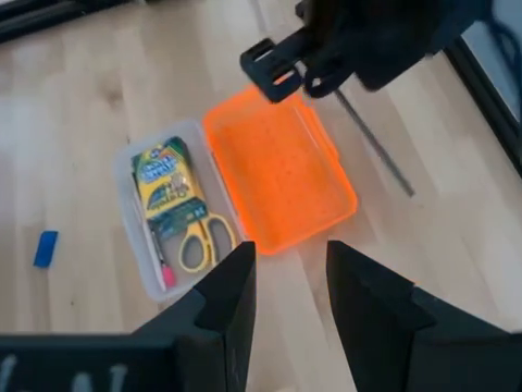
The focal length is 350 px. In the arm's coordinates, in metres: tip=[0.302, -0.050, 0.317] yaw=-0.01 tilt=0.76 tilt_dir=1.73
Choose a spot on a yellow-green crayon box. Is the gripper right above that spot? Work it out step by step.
Yellow-green crayon box: at (161, 178)
Spot straight below the gripper: (308, 316)
Gap right in the image ≈ -0.178 m
Gap up in the image ≈ 0.164 m
Image right, in the arm's axes = (cos(yaw), sin(yaw)) = (cos(-0.01), sin(-0.01)) = (1.000, -0.010)
Image up, in the arm's axes = (-sin(yaw), cos(yaw)) = (0.010, 1.000)
Move = gap right × image right + gap up × image up = -0.178 × (1.000, -0.010) + 0.164 × (0.010, 1.000) = (-0.176, 0.166) m
Goal = tip + move = (0.302, -0.050) + (-0.176, 0.166) = (0.126, 0.116) m
Distance to move = √((-0.176)² + 0.166²) = 0.242 m
Lined up (within 0.02 m)? 0.242 ≥ 0.02, so no
